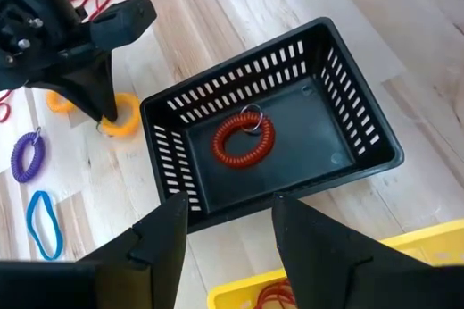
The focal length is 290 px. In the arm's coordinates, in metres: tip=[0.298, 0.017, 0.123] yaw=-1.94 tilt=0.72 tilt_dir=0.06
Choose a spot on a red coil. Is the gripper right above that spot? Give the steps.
Red coil: pixel (243, 140)
Going straight down, the gripper lands at: (275, 222)
Gap right in the image ≈ -0.023 m
Gap up in the image ≈ 0.070 m
Image right, in the arm's axes = (cos(yaw), sin(yaw)) = (cos(-1.94), sin(-1.94)) = (-0.361, -0.933)
Image up, in the arm's axes = (-sin(yaw), cos(yaw)) = (0.933, -0.361)
Move = gap right × image right + gap up × image up = -0.023 × (-0.361, -0.933) + 0.070 × (0.933, -0.361) = (0.074, -0.004) m
Goal = tip + move = (0.298, 0.017) + (0.074, -0.004) = (0.372, 0.013) m
Length of the move = √(0.074² + (-0.004)²) = 0.074 m
Lined up (within 0.02 m)? 0.074 ≥ 0.02, so no
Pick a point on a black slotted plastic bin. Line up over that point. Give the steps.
Black slotted plastic bin: pixel (274, 153)
Going straight down, the gripper lands at: (275, 222)
Gap right in the image ≈ 0.003 m
Gap up in the image ≈ 0.057 m
Image right, in the arm's axes = (cos(yaw), sin(yaw)) = (cos(-1.94), sin(-1.94)) = (-0.361, -0.933)
Image up, in the arm's axes = (-sin(yaw), cos(yaw)) = (0.933, -0.361)
Move = gap right × image right + gap up × image up = 0.003 × (-0.361, -0.933) + 0.057 × (0.933, -0.361) = (0.052, -0.023) m
Goal = tip + move = (0.298, 0.017) + (0.052, -0.023) = (0.350, -0.006) m
Length of the move = √(0.052² + (-0.023)²) = 0.057 m
Lined up to begin with (within 0.02 m)? 0.057 ≥ 0.02, so no
